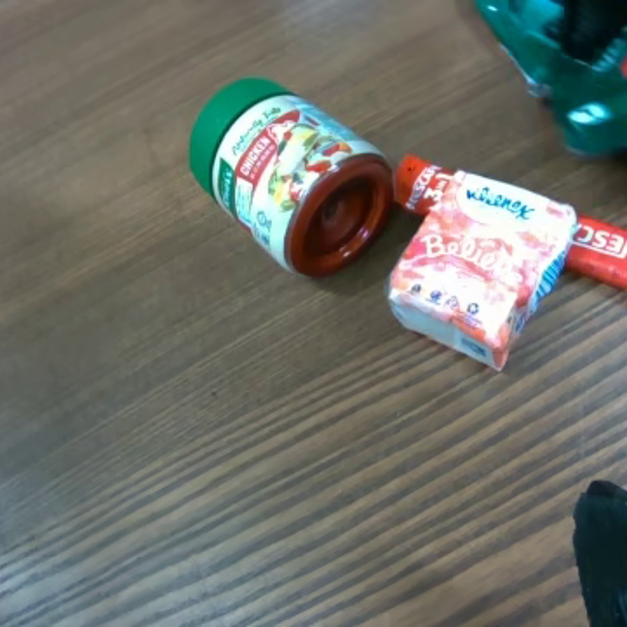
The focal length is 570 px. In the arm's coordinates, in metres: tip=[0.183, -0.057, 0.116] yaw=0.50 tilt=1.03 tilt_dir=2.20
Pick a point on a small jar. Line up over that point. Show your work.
Small jar: pixel (295, 175)
Spot straight below the gripper: (359, 597)
Error right in the picture ~ -0.011 m
Error up in the picture ~ 0.149 m
Picture right, in the arm's axes = (cos(yaw), sin(yaw)) = (cos(0.50), sin(0.50)) = (0.878, 0.479)
Picture up, in the arm's axes = (-sin(yaw), cos(yaw)) = (-0.479, 0.878)
Move = error right * picture right + error up * picture up = -0.011 * (0.878, 0.479) + 0.149 * (-0.479, 0.878) = (-0.081, 0.126) m
New position = tip + move = (0.183, -0.057) + (-0.081, 0.126) = (0.102, 0.069) m
Distance to move = sqrt((-0.081)**2 + 0.126**2) = 0.150 m
Lined up already (within 0.02 m)? 0.150 >= 0.02, so no
